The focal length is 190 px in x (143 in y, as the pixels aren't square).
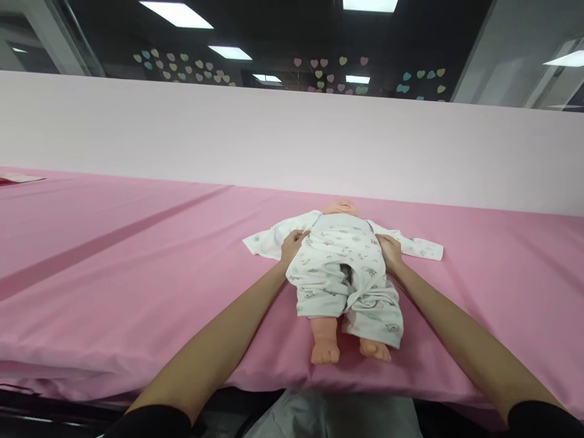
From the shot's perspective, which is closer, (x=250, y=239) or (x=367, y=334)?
(x=367, y=334)

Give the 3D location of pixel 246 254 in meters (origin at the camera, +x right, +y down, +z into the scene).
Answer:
(-0.101, 0.109, 0.476)

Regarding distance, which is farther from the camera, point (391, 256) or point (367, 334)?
point (391, 256)

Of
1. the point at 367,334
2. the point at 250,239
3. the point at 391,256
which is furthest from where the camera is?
the point at 250,239

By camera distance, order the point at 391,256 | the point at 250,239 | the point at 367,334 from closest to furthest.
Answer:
1. the point at 367,334
2. the point at 391,256
3. the point at 250,239

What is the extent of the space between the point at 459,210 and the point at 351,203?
53.1 centimetres

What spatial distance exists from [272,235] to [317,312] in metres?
0.263

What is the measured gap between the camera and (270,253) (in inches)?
18.35

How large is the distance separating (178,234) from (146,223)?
11.5cm

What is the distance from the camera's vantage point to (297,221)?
1.623ft

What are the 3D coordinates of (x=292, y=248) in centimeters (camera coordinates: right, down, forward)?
(0.3, 7.7, 39.0)

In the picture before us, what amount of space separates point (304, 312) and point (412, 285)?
198 millimetres

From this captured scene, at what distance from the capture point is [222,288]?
0.383 metres

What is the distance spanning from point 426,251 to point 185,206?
0.743 metres

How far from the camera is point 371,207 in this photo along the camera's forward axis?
2.290 feet

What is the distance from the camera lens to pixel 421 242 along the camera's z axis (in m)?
0.451

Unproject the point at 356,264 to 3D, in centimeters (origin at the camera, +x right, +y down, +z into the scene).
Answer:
(11.3, 10.5, 31.6)

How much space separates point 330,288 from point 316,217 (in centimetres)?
25.8

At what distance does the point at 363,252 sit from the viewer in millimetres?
343

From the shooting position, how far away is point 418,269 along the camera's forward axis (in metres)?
0.389

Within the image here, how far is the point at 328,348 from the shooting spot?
0.220 metres

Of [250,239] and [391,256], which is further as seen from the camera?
[250,239]

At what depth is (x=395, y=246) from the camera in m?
0.377
